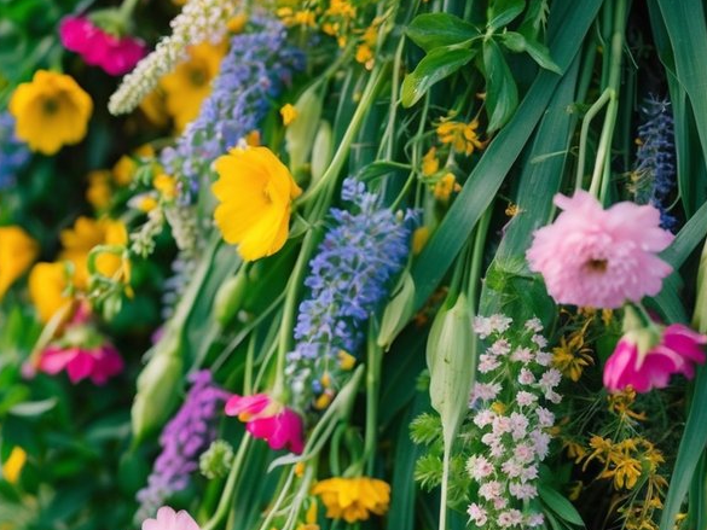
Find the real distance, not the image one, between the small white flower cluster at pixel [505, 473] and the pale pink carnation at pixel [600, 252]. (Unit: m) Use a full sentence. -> From the small white flower cluster at pixel [505, 473] to the pale pink carnation at pixel [600, 252] it is 0.096 m.
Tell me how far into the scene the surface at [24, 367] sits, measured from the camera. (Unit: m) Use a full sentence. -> In camera coordinates, the surface at [24, 367] has a depth of 0.964 m.
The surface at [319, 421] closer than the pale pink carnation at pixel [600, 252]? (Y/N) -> N
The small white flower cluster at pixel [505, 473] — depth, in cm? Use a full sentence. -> The z-distance from the camera to the small white flower cluster at pixel [505, 473] is 73.5 cm.
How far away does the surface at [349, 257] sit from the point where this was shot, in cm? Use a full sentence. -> The surface at [349, 257] lies at roughly 78.7 cm from the camera.
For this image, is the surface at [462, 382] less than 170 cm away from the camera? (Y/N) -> Y
